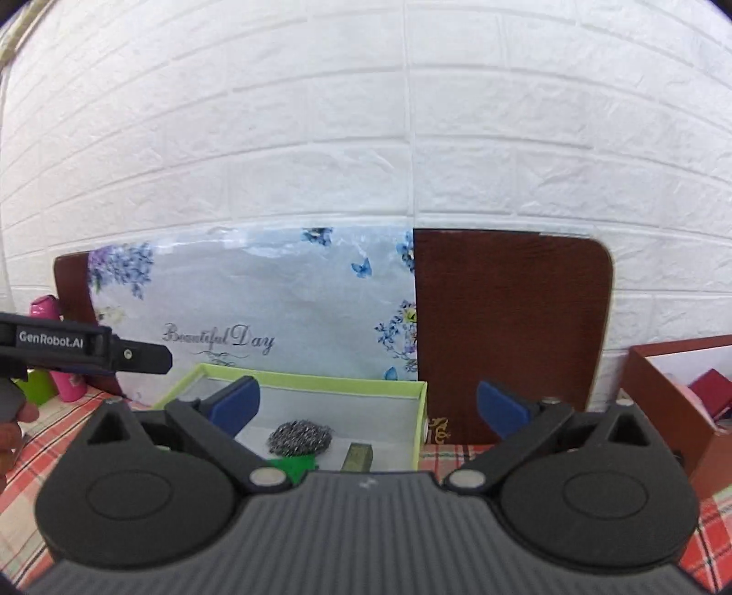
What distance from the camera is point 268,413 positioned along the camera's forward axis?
389mm

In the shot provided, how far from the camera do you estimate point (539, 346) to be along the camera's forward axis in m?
0.32

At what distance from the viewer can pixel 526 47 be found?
9.94 inches

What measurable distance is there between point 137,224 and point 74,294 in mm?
217

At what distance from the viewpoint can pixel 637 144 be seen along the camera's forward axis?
0.844 feet

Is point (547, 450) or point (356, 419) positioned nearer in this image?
point (547, 450)

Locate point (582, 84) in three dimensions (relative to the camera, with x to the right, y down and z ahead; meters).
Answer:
(0.227, -0.222, 0.252)

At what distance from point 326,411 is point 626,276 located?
0.38m

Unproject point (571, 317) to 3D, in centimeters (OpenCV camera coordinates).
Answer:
(21.0, 2.2, 30.5)

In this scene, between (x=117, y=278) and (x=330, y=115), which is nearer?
(x=330, y=115)

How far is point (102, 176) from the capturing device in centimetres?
37.6

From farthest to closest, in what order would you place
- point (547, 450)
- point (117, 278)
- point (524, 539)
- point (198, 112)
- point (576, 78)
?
1. point (117, 278)
2. point (198, 112)
3. point (576, 78)
4. point (547, 450)
5. point (524, 539)

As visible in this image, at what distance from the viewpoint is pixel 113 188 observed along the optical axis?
37.7cm

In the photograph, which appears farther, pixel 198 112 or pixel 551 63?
pixel 198 112

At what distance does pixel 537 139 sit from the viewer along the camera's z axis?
11.15 inches

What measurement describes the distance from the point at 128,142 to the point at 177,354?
30.8 cm

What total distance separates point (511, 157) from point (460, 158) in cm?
5.2

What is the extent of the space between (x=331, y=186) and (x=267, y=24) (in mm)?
219

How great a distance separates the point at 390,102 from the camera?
29.8 centimetres

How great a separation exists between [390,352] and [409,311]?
4.9cm

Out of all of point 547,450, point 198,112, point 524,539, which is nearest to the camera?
point 524,539

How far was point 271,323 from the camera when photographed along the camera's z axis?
14.21 inches

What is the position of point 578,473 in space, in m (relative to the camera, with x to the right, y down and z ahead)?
(0.041, 0.034, 0.050)
